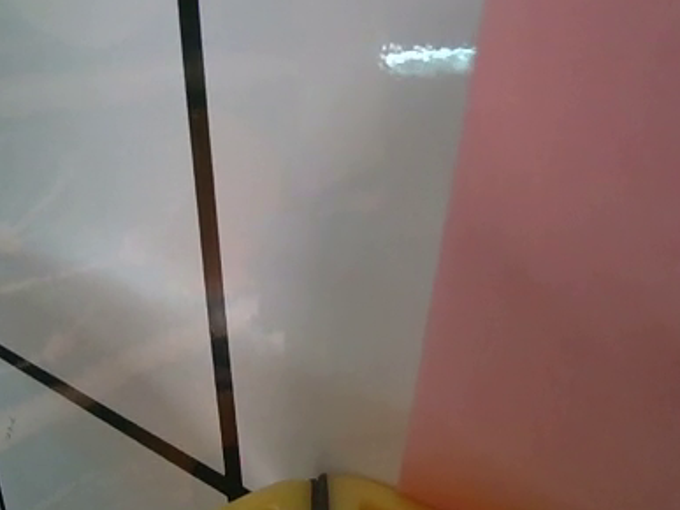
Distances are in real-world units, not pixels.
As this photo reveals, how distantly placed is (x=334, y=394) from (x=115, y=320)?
4.9 cm

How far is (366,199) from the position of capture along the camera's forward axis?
0.248 feet

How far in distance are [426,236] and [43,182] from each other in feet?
0.256

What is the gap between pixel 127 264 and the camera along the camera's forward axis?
11.0 cm

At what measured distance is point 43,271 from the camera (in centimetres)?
13.0

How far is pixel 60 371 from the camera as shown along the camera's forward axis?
13.7cm

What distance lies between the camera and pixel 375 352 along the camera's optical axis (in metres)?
0.082

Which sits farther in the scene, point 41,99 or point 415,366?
point 41,99

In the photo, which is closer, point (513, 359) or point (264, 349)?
point (513, 359)

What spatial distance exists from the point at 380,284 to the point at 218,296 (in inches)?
1.14

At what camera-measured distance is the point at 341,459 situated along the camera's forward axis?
0.298ft

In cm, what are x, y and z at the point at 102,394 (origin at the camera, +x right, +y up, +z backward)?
(-4.5, -2.6, -12.8)

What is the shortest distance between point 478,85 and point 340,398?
0.140 ft

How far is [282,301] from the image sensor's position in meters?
0.089

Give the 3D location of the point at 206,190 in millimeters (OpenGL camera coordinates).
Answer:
(-18, 9, -92)

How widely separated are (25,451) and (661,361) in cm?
15.1

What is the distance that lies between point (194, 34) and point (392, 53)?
0.029 meters

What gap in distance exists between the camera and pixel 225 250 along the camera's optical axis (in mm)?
93

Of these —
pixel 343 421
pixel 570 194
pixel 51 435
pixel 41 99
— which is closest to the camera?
pixel 570 194

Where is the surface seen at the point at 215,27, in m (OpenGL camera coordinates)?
(-0.015, 0.027, -0.082)

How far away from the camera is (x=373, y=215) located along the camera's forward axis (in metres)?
0.076

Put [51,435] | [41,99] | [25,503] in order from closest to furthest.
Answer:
[41,99] → [51,435] → [25,503]

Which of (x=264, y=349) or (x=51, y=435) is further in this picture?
(x=51, y=435)
